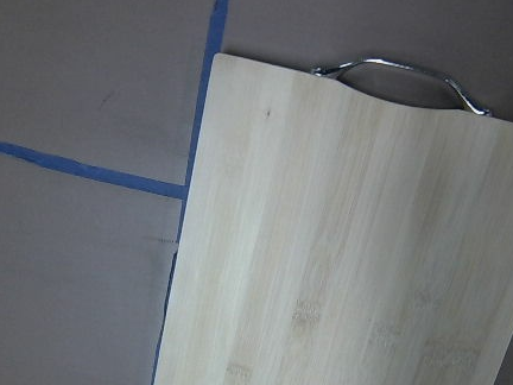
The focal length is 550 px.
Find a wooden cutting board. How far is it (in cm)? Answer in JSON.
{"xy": [365, 240], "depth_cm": 37.6}
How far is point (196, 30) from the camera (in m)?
0.36
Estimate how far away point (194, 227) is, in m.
0.39
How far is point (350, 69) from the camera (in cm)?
35.9
